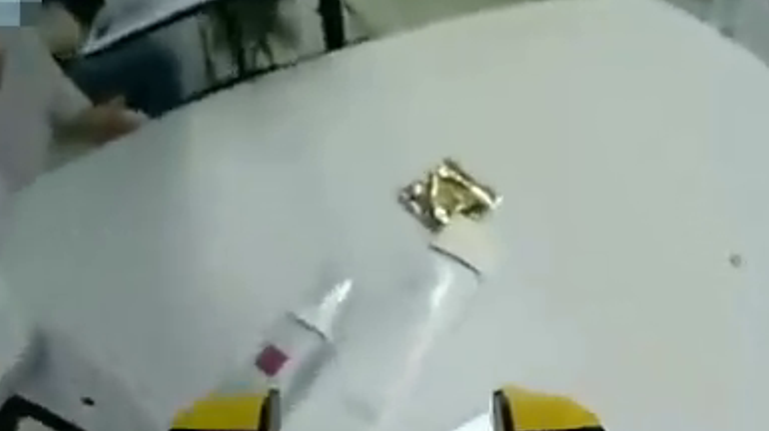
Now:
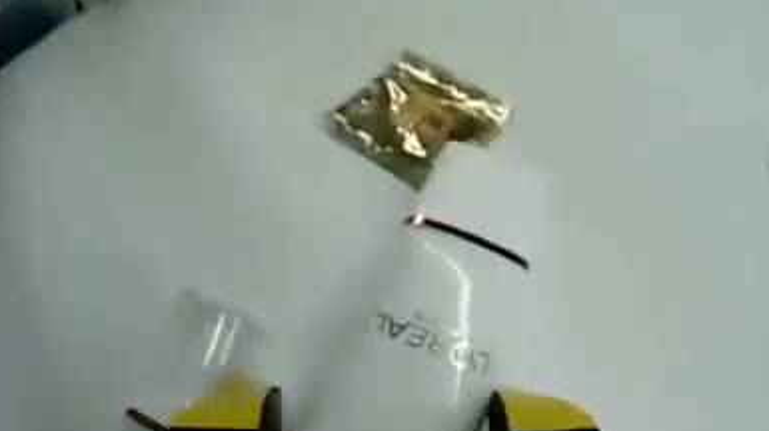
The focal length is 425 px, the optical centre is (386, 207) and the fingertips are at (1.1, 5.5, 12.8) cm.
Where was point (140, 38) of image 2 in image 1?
[275, 123]
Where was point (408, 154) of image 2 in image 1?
[438, 221]
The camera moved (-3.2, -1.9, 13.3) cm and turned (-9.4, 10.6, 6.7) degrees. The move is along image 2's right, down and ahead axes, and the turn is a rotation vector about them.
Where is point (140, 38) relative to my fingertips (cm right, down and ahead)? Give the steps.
Match in image 1: (275, 123)
Lens distortion: too large to triangulate
Estimated depth ≈ 23.4 cm
Right of the camera ≈ -16.5 cm
Down from the camera ≈ -11.3 cm
Offset = (right, down, depth) - fingertips = (-16.5, -11.3, 23.4) - (1.1, 5.5, 12.8) = (-17.6, -16.8, 10.6) cm
Would the fingertips close on that exact spot? no
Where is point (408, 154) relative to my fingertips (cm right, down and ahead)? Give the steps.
Match in image 1: (438, 221)
Lens distortion: small
Corrected for the turn = (438, 221) rotated by (9.4, -10.6, -6.7) degrees = (356, 149)
Parallax in x = 356 - 408 = -52 px
Pixels from centre = 356 - 386 = -30 px
Depth = (focal length * move right - pixels from centre * move ahead) / parallax = (425 * (-3.2) - (-30) * 13.3) / (-52) = (-1360 - (-399)) / (-52) = -961 / (-52) = 18.5 cm
Right of the camera = (x - centre x) * depth / focal length = (408 - 386) * 18.5 / 425 = 1.0 cm
Down from the camera = (y - centre y) * depth / focal length = (154 - 207) * 18.5 / 425 = -2.3 cm
Offset = (right, down, depth) - fingertips = (1.0, -2.3, 18.5) - (1.1, 5.5, 12.8) = (-0.1, -7.8, 5.7) cm
Would the fingertips close on that exact spot? no
